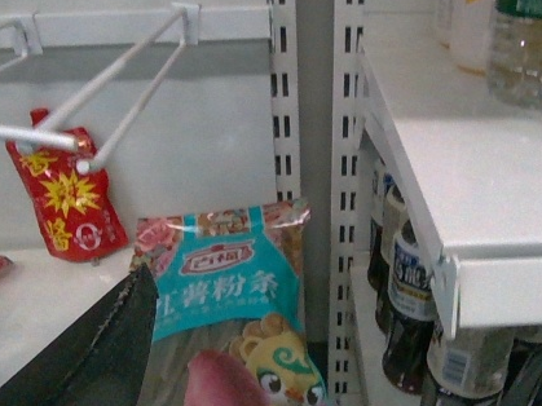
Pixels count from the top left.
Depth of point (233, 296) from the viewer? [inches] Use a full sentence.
The range from the camera to point (233, 296) is 19.2 inches.

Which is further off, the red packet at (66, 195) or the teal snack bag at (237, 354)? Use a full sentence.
For the red packet at (66, 195) versus the teal snack bag at (237, 354), the deeper object is the red packet.

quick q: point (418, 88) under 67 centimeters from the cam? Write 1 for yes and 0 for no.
1

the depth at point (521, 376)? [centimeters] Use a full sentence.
In camera coordinates, point (521, 376) has a depth of 44.5 centimeters.

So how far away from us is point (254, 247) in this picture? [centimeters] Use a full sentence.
Relative to the camera, point (254, 247) sits at a depth of 55.2 centimeters.

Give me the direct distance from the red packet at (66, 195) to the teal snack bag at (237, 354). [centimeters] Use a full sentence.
The 3D distance between the red packet at (66, 195) and the teal snack bag at (237, 354) comes to 28.5 centimeters.

